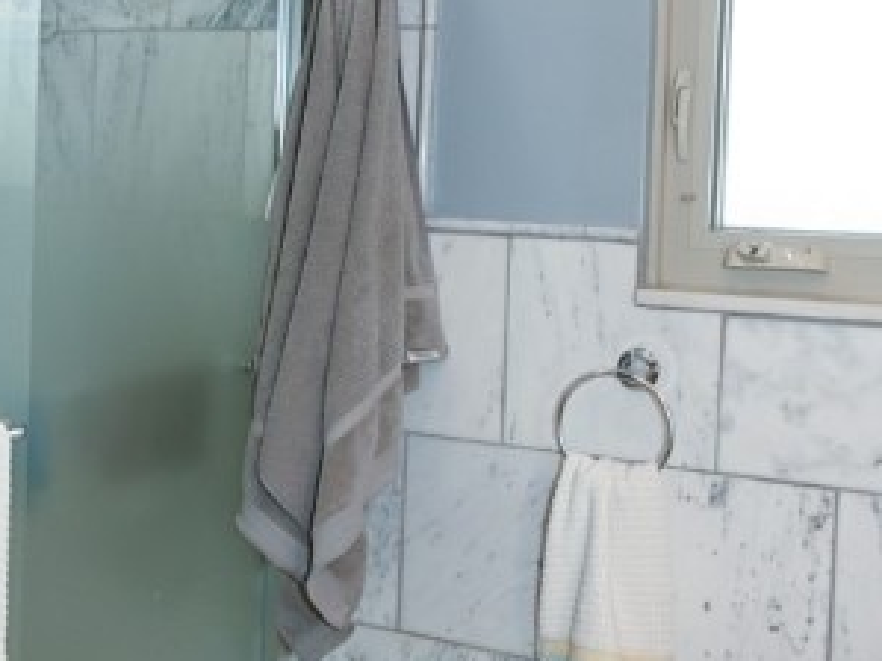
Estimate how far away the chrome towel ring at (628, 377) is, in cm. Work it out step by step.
Edge pixels: (656, 358), (656, 466)
True size ≈ 15.2 cm
Size in the image = 466 − 358 = 108 px
Focal length ≈ 1530 px
Distance = focal length × true size / size in the image = 1530 × 15.2 / 108 = 215.3 cm
